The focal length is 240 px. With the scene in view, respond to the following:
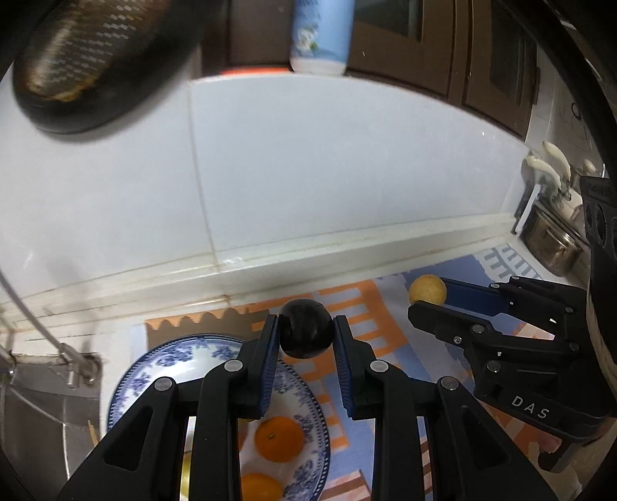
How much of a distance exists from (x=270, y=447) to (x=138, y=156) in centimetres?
26.4

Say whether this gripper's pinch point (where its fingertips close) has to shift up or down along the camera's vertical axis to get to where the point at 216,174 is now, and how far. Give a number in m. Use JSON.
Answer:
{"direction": "up", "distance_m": 0.116}

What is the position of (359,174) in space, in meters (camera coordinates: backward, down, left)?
(-0.248, -0.098, -0.061)

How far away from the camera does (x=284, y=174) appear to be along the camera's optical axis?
22.3cm

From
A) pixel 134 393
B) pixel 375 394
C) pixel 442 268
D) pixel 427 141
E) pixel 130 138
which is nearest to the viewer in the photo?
pixel 375 394

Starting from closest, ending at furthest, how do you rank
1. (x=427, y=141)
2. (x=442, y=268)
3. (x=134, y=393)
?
(x=134, y=393), (x=427, y=141), (x=442, y=268)

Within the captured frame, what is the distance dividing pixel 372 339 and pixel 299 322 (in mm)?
175

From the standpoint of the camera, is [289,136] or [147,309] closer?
[289,136]

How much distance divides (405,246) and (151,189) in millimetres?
337

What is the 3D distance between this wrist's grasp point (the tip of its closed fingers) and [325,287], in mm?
174

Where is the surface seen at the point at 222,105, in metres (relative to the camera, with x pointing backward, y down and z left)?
(-0.158, -0.131, 0.070)

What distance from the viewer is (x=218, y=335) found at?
229 mm

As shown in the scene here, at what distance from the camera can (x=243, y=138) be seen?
18.5 centimetres

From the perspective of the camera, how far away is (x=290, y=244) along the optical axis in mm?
283

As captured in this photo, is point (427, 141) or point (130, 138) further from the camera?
point (427, 141)

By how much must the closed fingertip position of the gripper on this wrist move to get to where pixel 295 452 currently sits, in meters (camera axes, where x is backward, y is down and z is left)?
(-0.009, 0.113, 0.008)

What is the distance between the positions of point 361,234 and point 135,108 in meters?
0.30

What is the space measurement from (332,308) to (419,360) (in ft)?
0.40

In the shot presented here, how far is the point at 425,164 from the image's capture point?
10.44 inches

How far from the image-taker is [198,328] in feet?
0.79

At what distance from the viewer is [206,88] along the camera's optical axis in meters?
0.14

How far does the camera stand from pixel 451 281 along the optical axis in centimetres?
14.5

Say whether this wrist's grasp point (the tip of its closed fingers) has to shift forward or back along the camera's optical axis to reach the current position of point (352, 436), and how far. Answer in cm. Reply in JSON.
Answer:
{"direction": "forward", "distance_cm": 3.8}

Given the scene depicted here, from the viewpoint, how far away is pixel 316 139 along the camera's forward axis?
0.679ft

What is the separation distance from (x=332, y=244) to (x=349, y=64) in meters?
0.24

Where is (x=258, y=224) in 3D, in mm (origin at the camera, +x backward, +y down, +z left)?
(-252, -40, 51)
